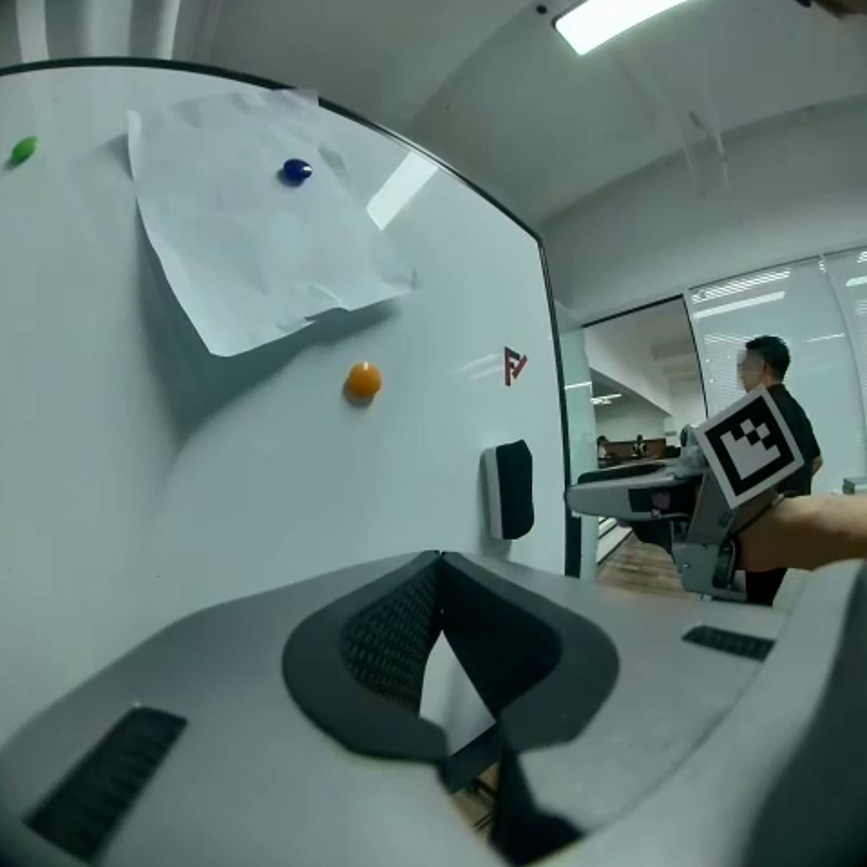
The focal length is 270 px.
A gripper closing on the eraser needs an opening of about 5.6 cm.
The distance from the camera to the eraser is 30.0 cm.
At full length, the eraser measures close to 11.3 cm.
